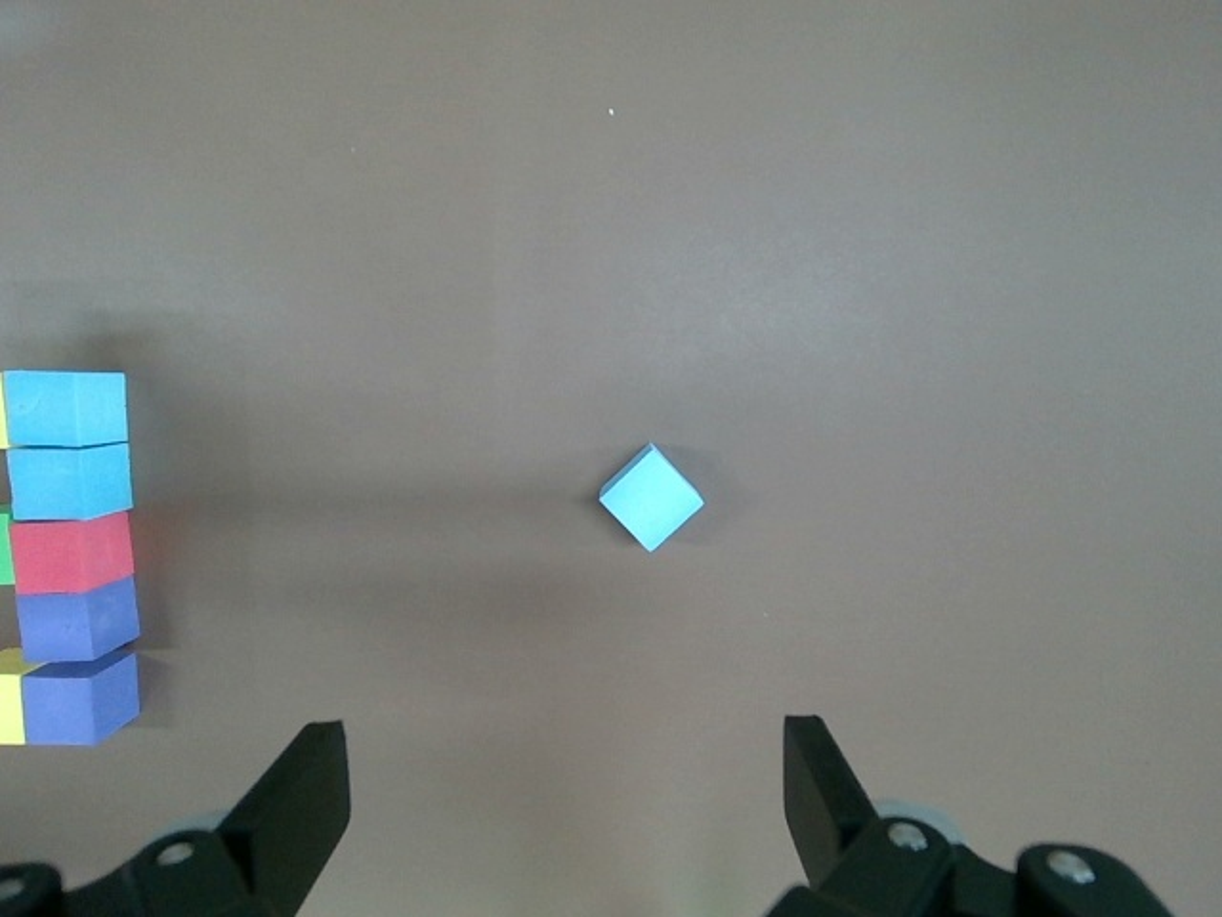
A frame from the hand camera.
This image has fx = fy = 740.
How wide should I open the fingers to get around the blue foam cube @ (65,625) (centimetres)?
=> 5.6 cm.
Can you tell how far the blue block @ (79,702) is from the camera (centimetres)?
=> 61.7 cm.
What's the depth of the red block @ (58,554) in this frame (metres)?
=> 0.607 m.
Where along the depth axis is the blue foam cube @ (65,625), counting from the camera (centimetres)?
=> 61.6 cm.
